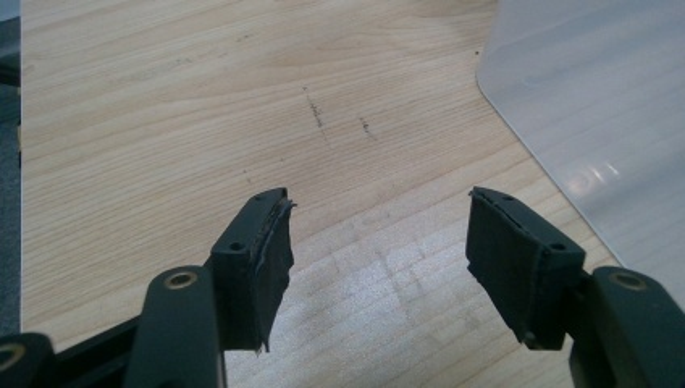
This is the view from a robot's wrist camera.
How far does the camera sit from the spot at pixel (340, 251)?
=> 14.9 centimetres
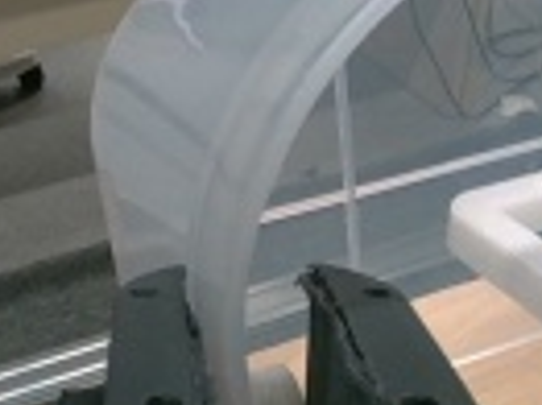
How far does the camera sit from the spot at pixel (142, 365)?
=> 8.5 centimetres
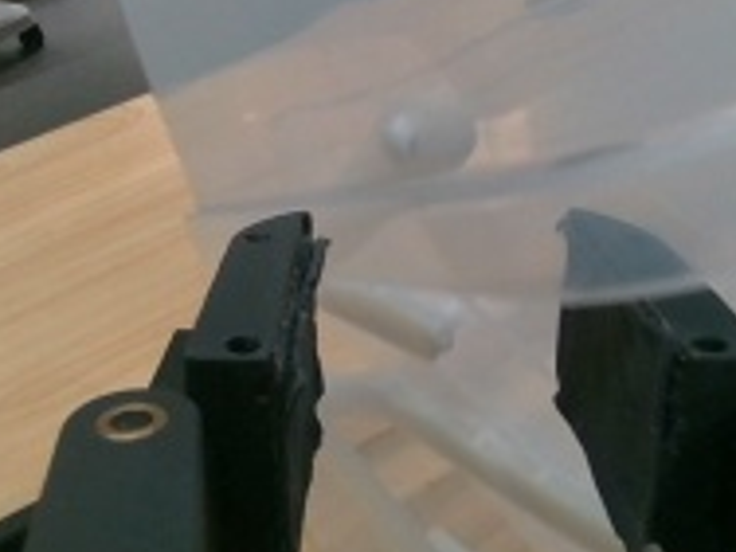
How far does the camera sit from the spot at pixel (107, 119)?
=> 47.8 centimetres
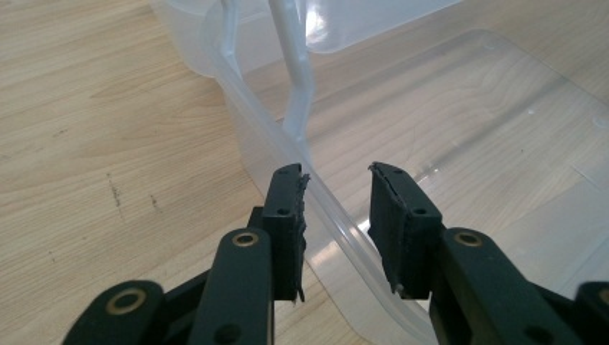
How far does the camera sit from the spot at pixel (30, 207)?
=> 20.1 centimetres
